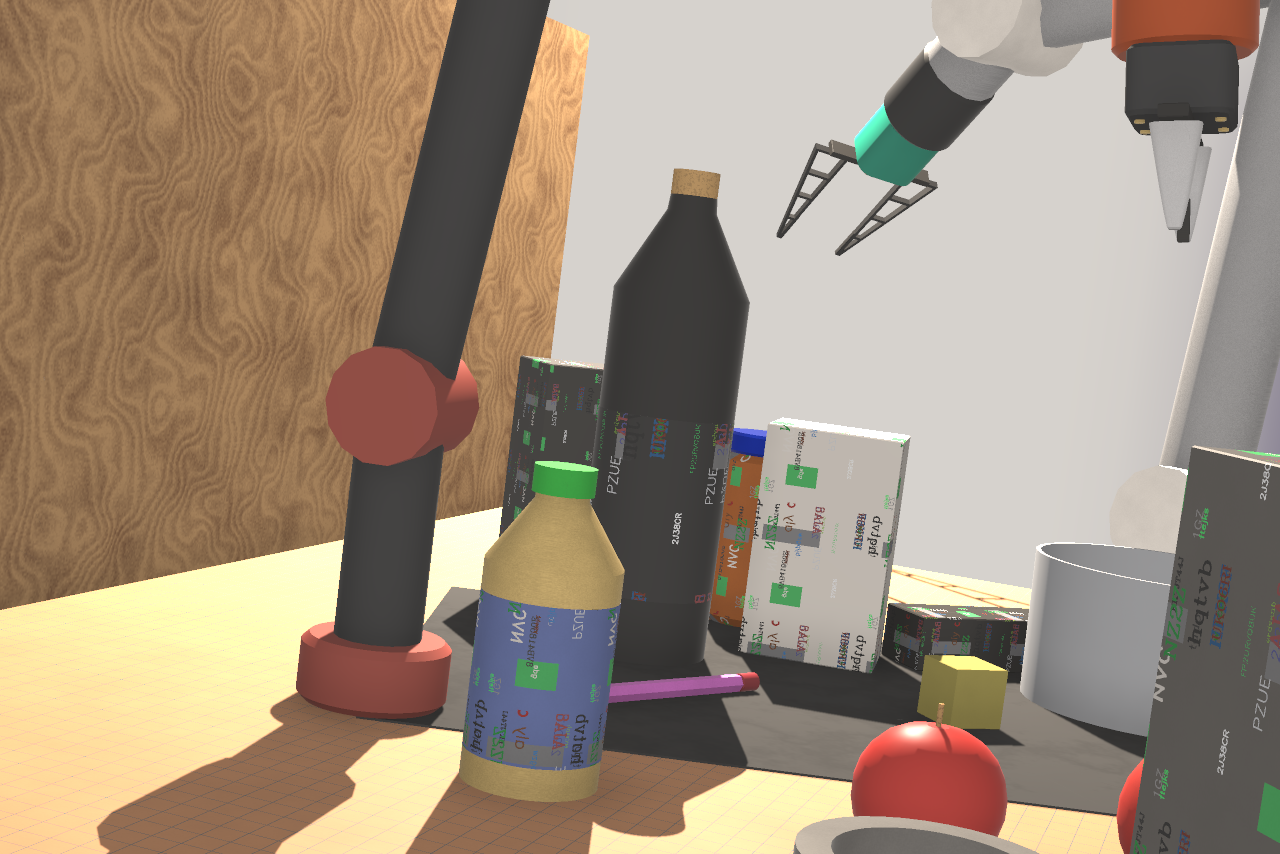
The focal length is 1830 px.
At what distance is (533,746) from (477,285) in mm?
250

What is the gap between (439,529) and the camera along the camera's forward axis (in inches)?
62.74

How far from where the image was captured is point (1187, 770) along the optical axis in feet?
2.33

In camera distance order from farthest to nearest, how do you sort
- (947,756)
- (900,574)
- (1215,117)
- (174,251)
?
(900,574) > (174,251) > (1215,117) > (947,756)

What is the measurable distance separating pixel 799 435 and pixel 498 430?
0.58 m

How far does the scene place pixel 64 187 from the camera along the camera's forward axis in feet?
3.56

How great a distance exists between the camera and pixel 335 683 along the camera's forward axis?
94.2 centimetres

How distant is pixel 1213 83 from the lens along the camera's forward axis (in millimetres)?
829

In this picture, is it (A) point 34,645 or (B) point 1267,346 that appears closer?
(A) point 34,645

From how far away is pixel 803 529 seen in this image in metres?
1.21

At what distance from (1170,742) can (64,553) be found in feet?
2.31

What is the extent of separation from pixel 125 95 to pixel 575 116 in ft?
2.41

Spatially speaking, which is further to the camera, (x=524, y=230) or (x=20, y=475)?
(x=524, y=230)

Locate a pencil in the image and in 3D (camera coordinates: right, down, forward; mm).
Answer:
(683, 687), at (25, 152, 1072)

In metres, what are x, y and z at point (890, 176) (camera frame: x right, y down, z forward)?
(0.222, -0.222, 1.625)

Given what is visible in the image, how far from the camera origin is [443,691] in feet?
3.18

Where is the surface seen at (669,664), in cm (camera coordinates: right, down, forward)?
(1.9, 15.0, 115.7)

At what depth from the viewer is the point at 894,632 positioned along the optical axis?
1265 mm
